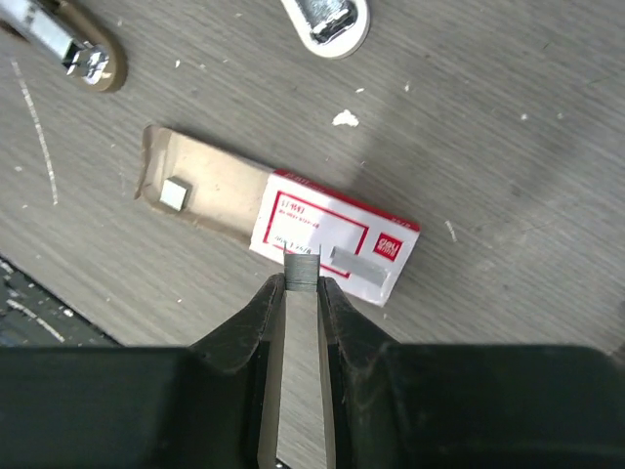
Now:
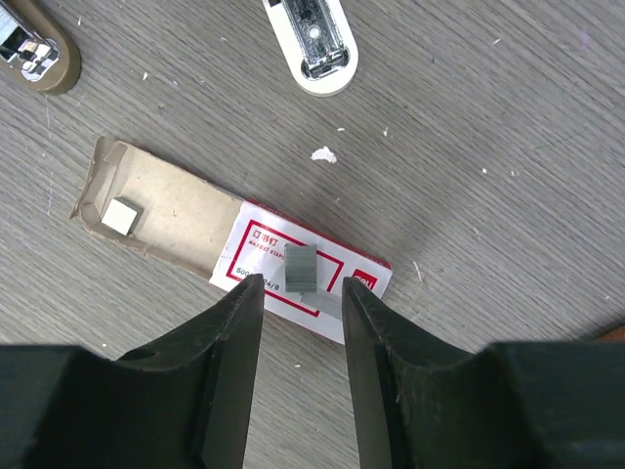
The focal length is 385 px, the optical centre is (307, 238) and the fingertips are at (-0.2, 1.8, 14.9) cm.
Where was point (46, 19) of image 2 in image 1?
[93, 26]
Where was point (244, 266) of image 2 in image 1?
[278, 233]
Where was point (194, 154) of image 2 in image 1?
[228, 132]
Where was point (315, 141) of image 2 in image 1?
[336, 105]
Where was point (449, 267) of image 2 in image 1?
[487, 225]
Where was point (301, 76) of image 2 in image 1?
[311, 42]
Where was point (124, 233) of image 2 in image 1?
[178, 208]
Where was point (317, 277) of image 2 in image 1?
[344, 242]
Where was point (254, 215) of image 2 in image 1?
[281, 186]
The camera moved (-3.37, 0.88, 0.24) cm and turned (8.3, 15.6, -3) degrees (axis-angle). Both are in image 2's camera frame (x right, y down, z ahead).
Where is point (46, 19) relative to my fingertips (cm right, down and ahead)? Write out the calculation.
Same point in image 1: (93, 26)
Lens distortion: small
With the camera's turn undone = (93, 26) rotated by (-8.3, -15.6, 3) degrees = (-35, 44)
Shift in x = -35 - 46 = -81 px
Pixels from centre = -35 - 307 = -342 px
Depth = (focal length * move right - pixels from centre * move ahead) / shift = (385 * (-3.37) - (-342) * 0.24) / (-81) = (-1297.45 - (-82.08)) / (-81) = -1215.37 / (-81) = 15.0 cm
Right of the camera: about -10.3 cm
Down from the camera: about -8.6 cm
Offset = (right, down, depth) - fingertips = (-10.3, -8.6, 15.0) - (-0.2, 1.8, 14.9) = (-10.1, -10.4, 0.1) cm
Between the fingers? no
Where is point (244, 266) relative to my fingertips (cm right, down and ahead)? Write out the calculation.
Same point in image 1: (278, 233)
Lens distortion: small
With the camera's turn undone = (278, 233) rotated by (-8.3, -15.6, 3) degrees = (165, 286)
Shift in x = 165 - 244 = -79 px
Pixels from centre = 165 - 307 = -142 px
Depth = (focal length * move right - pixels from centre * move ahead) / shift = (385 * (-3.37) - (-142) * 0.24) / (-79) = (-1297.45 - (-34.08)) / (-79) = -1263.37 / (-79) = 16.0 cm
Right of the camera = (x - centre x) * depth / focal length = (244 - 307) * 16.0 / 385 = -2.6 cm
Down from the camera = (y - centre y) * depth / focal length = (266 - 238) * 16.0 / 385 = 1.2 cm
Offset = (right, down, depth) - fingertips = (-2.6, 1.2, 16.0) - (-0.2, 1.8, 14.9) = (-2.4, -0.6, 1.1) cm
Between the fingers? maybe
